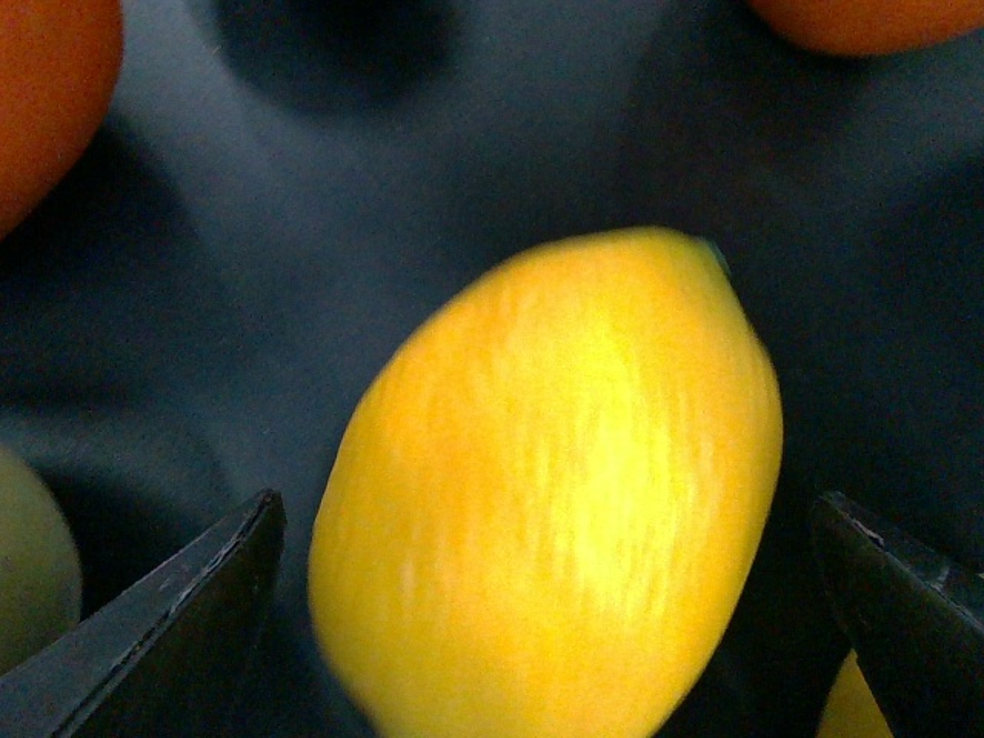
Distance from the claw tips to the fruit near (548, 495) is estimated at 30 millimeters.
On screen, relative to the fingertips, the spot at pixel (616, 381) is higher.
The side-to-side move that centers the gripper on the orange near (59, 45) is 79 millimeters to the left.
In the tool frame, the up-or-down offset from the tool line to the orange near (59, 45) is 67 millimeters up.
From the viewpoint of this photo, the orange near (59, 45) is 99 millimeters away.
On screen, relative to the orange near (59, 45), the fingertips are lower.
